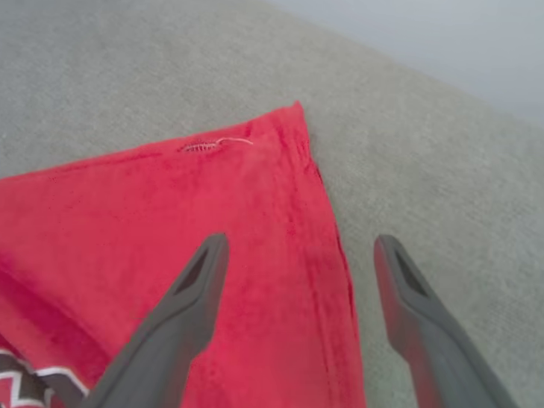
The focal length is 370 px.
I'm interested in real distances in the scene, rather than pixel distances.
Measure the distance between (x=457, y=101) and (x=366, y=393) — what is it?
0.205 metres

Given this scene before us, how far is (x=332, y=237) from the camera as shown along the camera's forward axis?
0.709 ft

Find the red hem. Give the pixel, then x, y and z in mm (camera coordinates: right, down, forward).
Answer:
(117,161), at (-98, -27, 238)

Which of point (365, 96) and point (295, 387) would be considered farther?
point (365, 96)

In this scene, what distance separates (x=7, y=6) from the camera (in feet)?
0.987

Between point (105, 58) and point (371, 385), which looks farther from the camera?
point (105, 58)

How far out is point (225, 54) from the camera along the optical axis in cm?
27.2

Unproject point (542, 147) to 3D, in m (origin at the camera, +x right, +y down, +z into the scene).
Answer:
(0.193, -0.040, 0.247)

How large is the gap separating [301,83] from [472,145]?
0.416 ft

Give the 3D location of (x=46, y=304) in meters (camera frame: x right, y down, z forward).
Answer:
(-0.121, 0.054, 0.207)

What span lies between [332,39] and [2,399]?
11.91 inches

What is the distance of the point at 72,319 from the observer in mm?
204

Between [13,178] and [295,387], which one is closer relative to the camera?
[295,387]

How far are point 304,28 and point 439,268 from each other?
0.208 meters

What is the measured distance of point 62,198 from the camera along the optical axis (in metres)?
0.230

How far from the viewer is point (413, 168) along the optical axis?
9.17 inches

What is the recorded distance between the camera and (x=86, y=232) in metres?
0.221

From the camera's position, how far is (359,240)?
0.214 m
